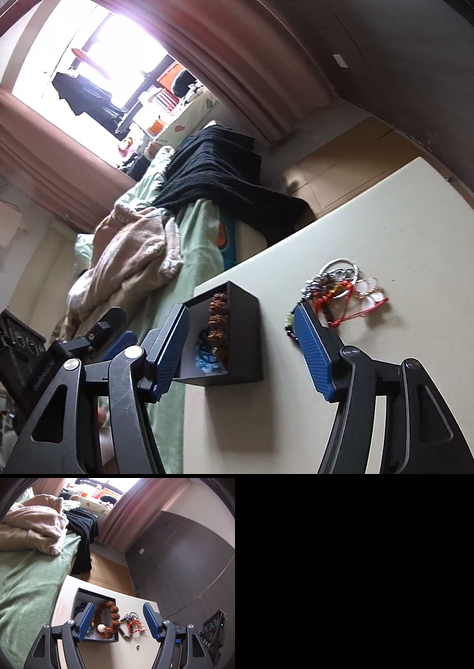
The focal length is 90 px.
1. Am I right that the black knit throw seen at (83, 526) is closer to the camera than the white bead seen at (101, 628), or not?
no
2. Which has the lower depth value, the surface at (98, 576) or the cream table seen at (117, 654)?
the cream table seen at (117, 654)
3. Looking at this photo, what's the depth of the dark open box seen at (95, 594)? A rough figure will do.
around 0.22 m
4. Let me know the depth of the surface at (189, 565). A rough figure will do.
around 0.59 m
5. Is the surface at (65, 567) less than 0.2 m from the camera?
no
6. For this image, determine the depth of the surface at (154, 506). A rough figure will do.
around 1.01 m
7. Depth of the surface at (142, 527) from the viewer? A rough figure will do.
around 1.29 m
